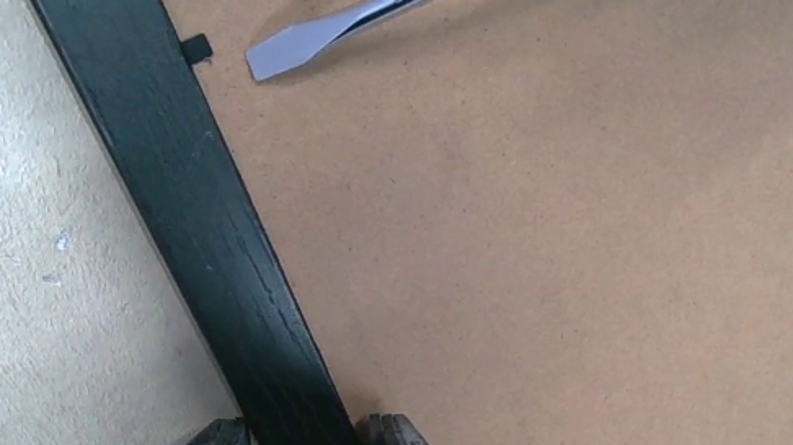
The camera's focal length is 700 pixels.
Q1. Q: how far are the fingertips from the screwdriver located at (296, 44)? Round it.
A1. approximately 0.08 metres

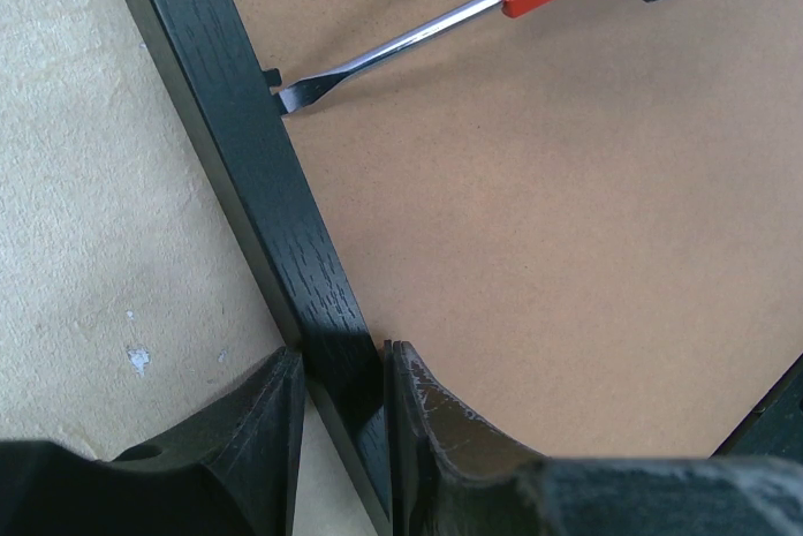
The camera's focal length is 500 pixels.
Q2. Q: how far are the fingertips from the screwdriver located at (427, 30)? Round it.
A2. approximately 0.10 metres

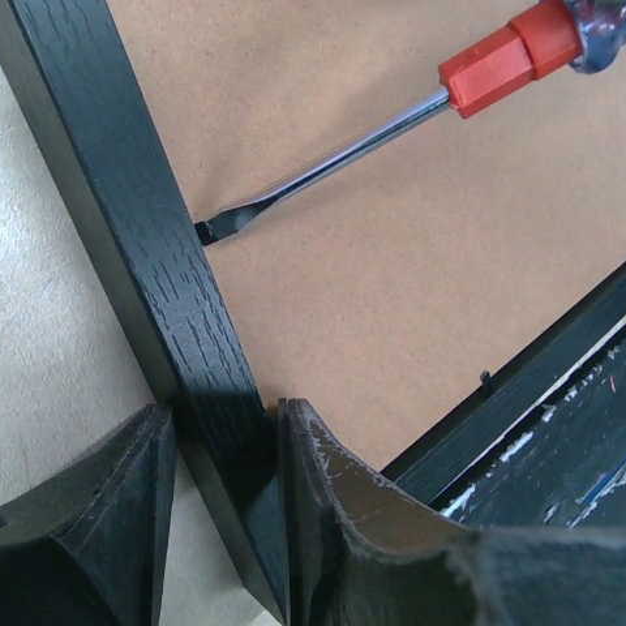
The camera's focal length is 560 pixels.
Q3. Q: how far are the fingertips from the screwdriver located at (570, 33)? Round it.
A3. approximately 0.11 metres

